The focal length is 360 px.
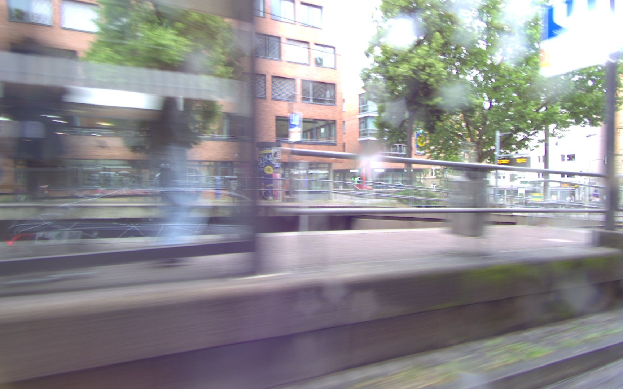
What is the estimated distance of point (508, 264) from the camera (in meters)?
3.57

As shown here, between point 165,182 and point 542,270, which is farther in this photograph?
point 542,270

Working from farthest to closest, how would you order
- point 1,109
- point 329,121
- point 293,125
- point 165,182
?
point 329,121 > point 293,125 > point 165,182 > point 1,109

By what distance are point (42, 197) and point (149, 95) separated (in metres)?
0.93

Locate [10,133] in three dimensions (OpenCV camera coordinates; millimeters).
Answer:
(-1810, -352, 2081)

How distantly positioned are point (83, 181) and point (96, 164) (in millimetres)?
165

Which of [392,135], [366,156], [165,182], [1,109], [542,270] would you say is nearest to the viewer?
[1,109]

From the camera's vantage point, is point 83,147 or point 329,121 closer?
point 83,147

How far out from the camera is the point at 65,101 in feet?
6.72

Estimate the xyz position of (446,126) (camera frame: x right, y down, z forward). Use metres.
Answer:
(12.00, -5.84, 32.01)

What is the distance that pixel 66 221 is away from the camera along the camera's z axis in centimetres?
230

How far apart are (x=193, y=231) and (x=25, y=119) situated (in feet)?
4.04

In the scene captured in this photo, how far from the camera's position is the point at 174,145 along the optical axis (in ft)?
8.91

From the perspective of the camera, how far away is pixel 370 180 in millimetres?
53467

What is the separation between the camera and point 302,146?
3141cm

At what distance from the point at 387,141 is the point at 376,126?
1.41 meters

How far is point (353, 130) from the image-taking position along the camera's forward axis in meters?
52.6

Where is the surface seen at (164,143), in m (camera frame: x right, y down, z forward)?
(-1.18, -0.40, 2.81)

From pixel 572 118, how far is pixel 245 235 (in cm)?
3129

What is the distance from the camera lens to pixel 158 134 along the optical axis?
9.09 feet

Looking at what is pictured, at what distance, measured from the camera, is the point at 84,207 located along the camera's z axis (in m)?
2.12

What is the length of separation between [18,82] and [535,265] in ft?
14.9

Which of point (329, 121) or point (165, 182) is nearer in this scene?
point (165, 182)
